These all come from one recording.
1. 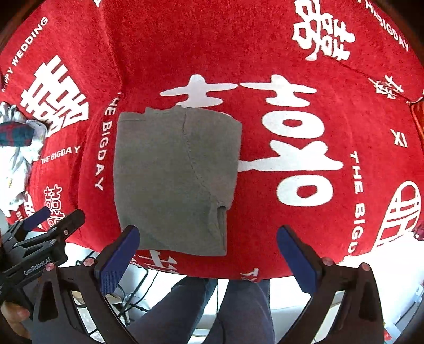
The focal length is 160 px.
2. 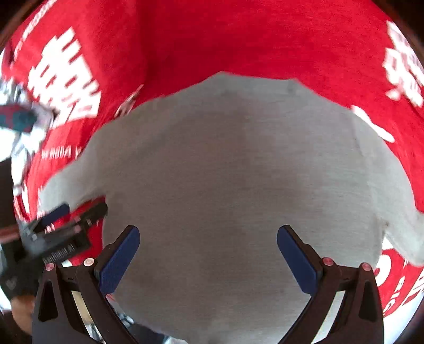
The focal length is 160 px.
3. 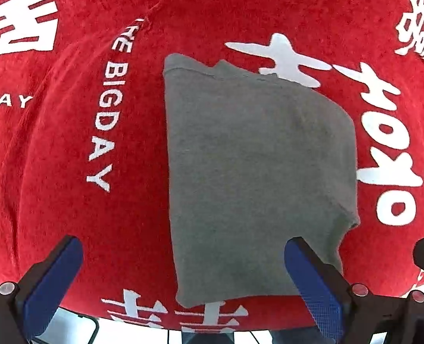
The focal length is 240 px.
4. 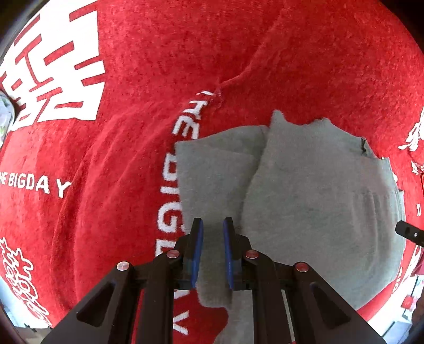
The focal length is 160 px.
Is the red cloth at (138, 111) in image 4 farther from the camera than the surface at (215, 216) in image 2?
Yes.
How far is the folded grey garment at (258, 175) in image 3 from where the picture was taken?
10.1 inches.
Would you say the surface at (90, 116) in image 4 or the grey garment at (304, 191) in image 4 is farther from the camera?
The surface at (90, 116) in image 4.
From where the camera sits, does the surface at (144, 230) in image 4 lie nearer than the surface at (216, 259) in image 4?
No.
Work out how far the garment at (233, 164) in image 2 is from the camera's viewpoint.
7.5 inches.
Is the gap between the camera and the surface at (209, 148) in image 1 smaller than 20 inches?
Yes.
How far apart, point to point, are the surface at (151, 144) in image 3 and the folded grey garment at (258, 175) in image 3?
5.5 inches.
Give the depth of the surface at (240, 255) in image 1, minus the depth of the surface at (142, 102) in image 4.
2.2 inches.
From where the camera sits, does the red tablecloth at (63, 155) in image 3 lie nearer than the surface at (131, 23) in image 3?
Yes.
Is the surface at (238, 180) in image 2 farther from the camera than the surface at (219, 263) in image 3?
No.
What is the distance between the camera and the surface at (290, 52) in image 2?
6.4 inches.
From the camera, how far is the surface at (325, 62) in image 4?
5.7 inches.
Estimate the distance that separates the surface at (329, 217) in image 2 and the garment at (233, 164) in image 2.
5.3 inches.
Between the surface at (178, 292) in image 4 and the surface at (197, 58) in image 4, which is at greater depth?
The surface at (197, 58) in image 4.
